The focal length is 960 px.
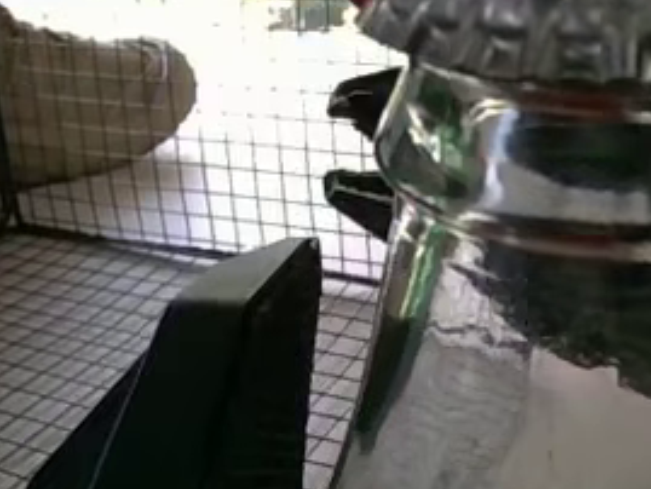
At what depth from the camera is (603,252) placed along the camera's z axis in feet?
0.248

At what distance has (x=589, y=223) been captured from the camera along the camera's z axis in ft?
0.246

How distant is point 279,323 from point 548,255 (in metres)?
0.026

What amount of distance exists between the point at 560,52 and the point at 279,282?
0.037m

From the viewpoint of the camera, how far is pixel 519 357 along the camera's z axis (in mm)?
80

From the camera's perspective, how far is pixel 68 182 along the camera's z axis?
533 mm

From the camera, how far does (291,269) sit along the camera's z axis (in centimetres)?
9.9

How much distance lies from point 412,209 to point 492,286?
0.010 meters

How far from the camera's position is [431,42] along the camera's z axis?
7.5 centimetres

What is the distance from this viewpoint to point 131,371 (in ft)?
0.259

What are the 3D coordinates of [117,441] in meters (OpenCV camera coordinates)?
(-0.014, 0.014, 0.069)

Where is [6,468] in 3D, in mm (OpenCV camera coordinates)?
(-96, 68, 305)

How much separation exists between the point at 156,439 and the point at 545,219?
34 millimetres

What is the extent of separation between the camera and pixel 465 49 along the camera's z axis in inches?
2.86

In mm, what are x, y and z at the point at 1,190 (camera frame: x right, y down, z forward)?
(-157, -27, 487)

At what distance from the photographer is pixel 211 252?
457mm
